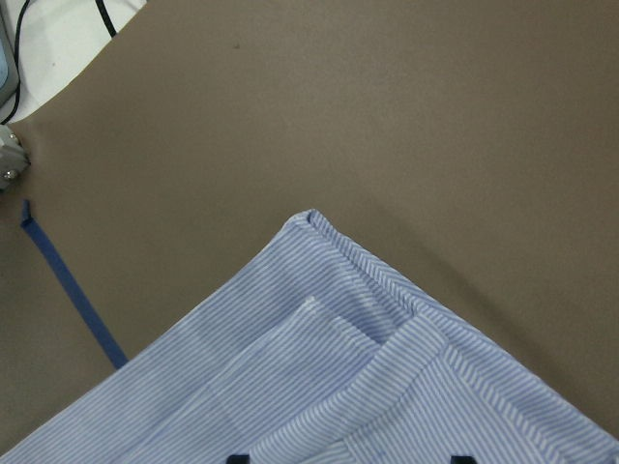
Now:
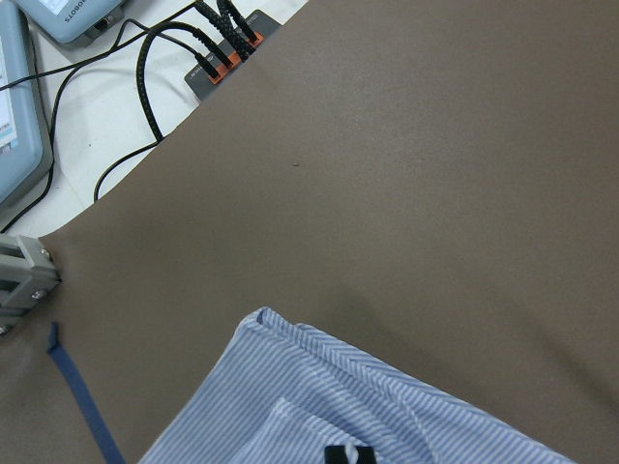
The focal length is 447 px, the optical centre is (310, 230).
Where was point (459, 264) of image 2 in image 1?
[374, 120]
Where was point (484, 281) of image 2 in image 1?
[394, 133]
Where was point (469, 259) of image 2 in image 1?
[382, 116]
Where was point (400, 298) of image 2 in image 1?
[326, 152]
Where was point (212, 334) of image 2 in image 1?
[166, 197]
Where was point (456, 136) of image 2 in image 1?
[373, 13]
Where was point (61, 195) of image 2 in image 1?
[28, 113]
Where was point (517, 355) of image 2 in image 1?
[419, 189]
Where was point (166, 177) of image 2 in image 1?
[122, 66]
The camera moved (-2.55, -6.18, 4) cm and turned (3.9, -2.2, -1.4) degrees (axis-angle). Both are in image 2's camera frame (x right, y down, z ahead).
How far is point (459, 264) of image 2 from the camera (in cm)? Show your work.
Match in image 1: (374, 120)
Lens distortion: small
With the camera's turn undone = (374, 120) rotated by (-3.9, 2.2, 1.4) degrees = (393, 153)
Shift in y = 153 − 264 = -111 px
Pixels from centre = 153 − 230 = -77 px
Depth = (focal length × move down − pixels from centre × move ahead) ÷ shift = (447 × (-6.18) − (-77) × 4) ÷ (-111) = (-2762.46 − (-308)) ÷ (-111) = -2454.46 ÷ (-111) = 22.1 cm
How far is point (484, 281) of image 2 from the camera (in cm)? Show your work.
Match in image 1: (394, 133)
Lens distortion: small
With the camera's turn undone = (394, 133) rotated by (-3.9, 2.2, 1.4) degrees = (413, 166)
Shift in y = 166 − 281 = -115 px
Pixels from centre = 166 − 230 = -64 px
Depth = (focal length × move down − pixels from centre × move ahead) ÷ shift = (447 × (-6.18) − (-64) × 4) ÷ (-115) = (-2762.46 − (-256)) ÷ (-115) = -2506.46 ÷ (-115) = 21.8 cm
